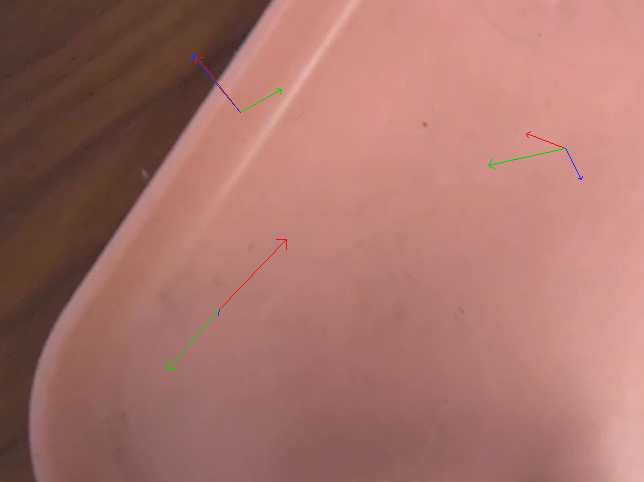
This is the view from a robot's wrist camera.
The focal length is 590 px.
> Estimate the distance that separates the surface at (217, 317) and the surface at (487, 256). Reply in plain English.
The surface at (487, 256) lies at a distance from the surface at (217, 317) of about 5.6 centimeters.
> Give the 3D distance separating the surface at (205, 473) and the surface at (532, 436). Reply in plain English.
The distance from the surface at (205, 473) to the surface at (532, 436) is 6.8 centimeters.
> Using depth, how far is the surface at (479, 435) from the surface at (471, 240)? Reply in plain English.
As the crow flies, the surface at (479, 435) to the surface at (471, 240) is 3.8 centimeters.
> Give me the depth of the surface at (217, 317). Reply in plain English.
From the viewpoint of this photo, the surface at (217, 317) is 12.7 centimeters away.
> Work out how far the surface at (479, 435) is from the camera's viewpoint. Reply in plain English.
Along the camera's viewing axis, the surface at (479, 435) is 12.1 centimeters out.
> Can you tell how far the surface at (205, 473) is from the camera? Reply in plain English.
The surface at (205, 473) has a depth from the camera of 13.0 centimeters.
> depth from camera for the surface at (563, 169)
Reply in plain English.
The range from the camera to the surface at (563, 169) is 11.3 centimeters.
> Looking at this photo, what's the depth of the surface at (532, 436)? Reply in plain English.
The distance between the lens and the surface at (532, 436) is 12.0 centimeters.
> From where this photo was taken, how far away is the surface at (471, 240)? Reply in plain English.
Seen from the camera, the surface at (471, 240) lies at a depth of 11.8 centimeters.
